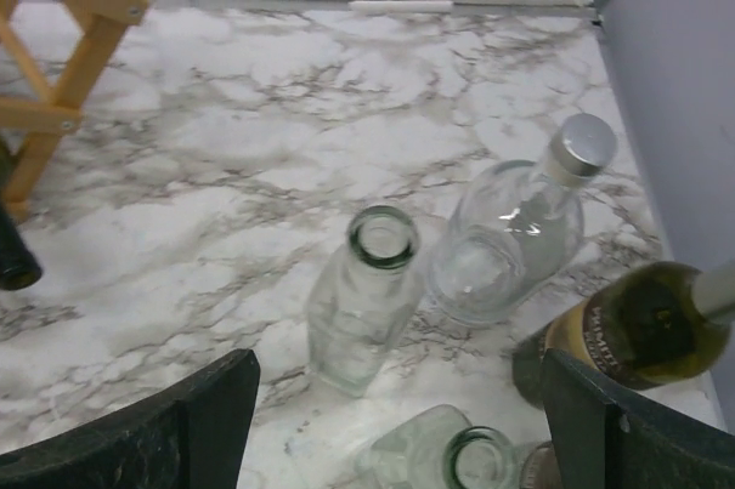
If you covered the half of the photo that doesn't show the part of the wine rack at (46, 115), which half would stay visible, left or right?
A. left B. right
A. left
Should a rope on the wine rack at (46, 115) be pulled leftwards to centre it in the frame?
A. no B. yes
A. no
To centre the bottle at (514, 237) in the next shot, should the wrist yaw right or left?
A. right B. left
A. right
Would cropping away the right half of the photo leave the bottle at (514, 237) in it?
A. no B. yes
A. no
